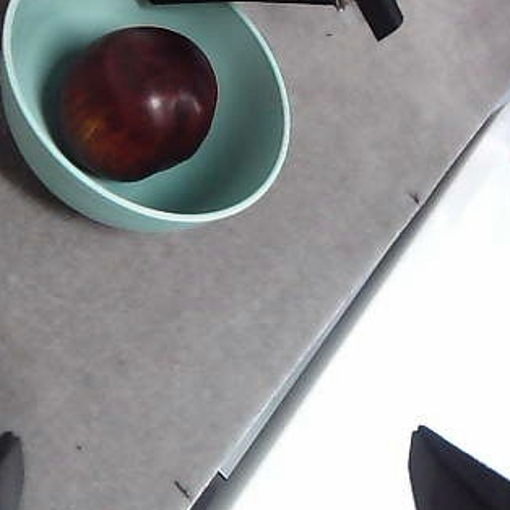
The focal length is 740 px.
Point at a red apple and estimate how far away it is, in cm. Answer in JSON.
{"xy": [138, 91], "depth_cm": 27.7}
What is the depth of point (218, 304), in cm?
33.2
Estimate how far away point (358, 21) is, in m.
0.447
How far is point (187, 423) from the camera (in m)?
0.306
